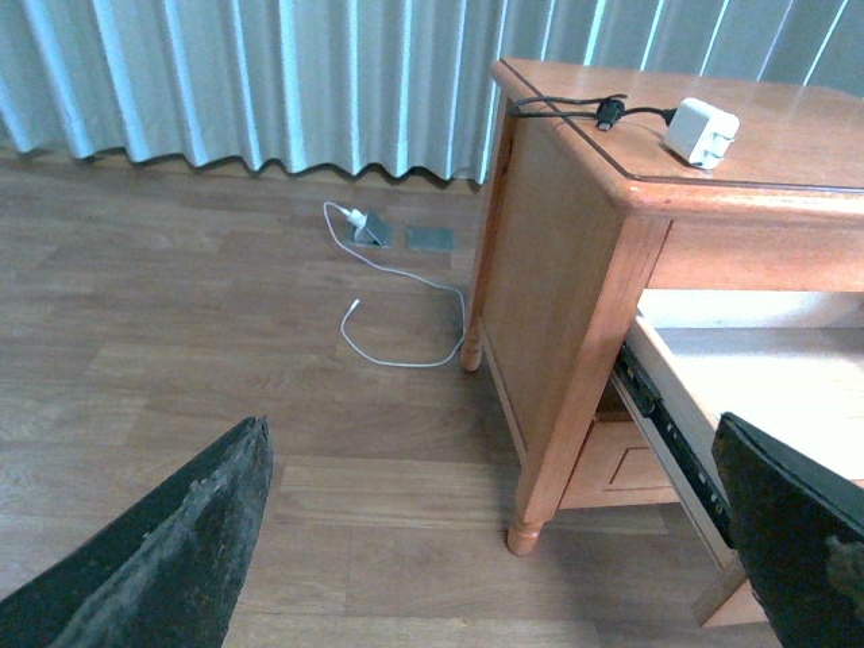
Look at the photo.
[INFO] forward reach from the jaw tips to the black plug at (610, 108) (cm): 40
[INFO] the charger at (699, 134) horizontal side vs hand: right
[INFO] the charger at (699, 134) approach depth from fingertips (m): 0.32
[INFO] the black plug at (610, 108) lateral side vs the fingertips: right
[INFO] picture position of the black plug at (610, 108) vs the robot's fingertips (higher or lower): higher
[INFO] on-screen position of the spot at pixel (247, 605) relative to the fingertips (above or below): below
